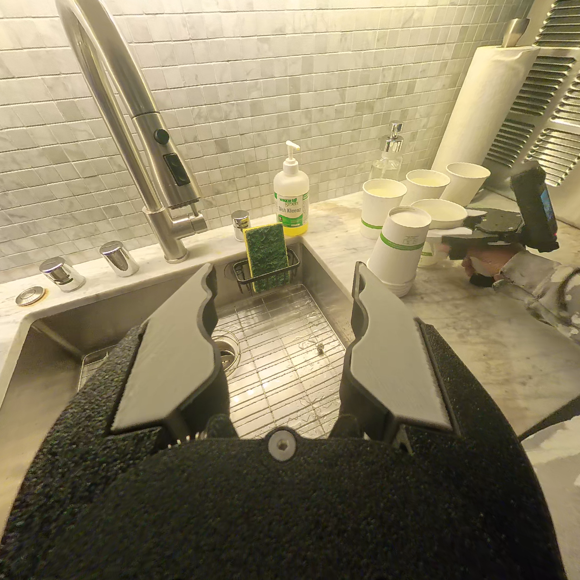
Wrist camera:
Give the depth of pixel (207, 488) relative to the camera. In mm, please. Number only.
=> 45
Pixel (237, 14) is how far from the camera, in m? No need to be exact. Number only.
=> 0.39
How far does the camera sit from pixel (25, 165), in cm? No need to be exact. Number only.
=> 41
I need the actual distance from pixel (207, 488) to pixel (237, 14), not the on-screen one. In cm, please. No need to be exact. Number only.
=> 60
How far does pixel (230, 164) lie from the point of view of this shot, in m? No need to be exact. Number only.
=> 0.54
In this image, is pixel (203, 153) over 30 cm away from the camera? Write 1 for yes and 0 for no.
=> 1
